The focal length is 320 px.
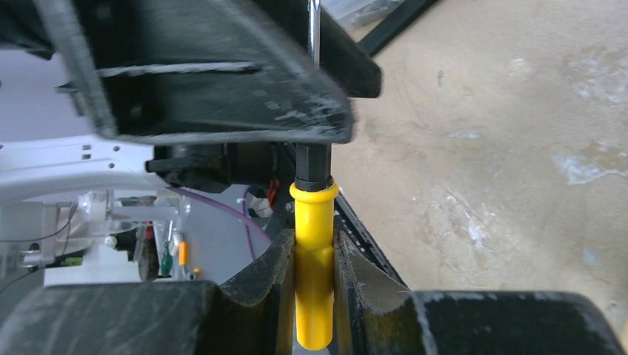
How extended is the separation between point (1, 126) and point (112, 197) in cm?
28.1

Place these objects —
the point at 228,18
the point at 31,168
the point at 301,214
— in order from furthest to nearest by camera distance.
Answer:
the point at 31,168 → the point at 301,214 → the point at 228,18

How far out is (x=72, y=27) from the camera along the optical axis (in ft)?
0.28

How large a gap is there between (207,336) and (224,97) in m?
0.08

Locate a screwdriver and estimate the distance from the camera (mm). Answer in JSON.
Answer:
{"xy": [314, 274], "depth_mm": 126}

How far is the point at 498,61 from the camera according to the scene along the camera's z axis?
21.0 cm

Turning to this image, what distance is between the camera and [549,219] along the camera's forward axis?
18.3cm

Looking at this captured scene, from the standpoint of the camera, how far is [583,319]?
0.102 ft

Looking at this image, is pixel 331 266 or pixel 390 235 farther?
pixel 390 235

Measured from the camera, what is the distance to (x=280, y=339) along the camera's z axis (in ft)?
0.25

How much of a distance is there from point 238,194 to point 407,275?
337mm

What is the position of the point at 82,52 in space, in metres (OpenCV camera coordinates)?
(-0.067, -0.037, 0.090)

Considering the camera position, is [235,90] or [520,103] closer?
[235,90]

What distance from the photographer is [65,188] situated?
34.0cm

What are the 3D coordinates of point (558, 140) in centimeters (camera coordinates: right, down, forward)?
(13.6, -2.4, 18.2)

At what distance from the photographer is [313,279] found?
0.417 feet

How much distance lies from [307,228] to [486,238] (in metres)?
0.15

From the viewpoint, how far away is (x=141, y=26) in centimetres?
9.5
